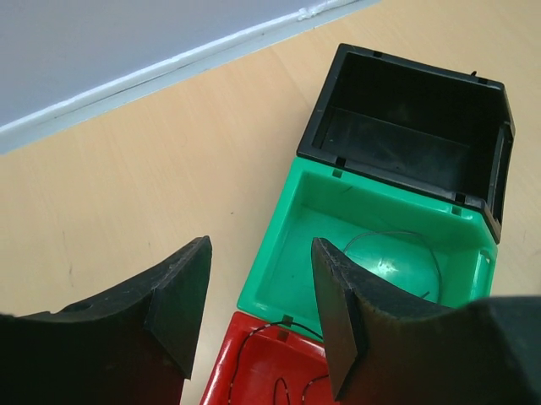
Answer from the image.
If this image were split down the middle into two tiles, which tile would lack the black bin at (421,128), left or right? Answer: left
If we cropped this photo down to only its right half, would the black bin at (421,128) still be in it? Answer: yes
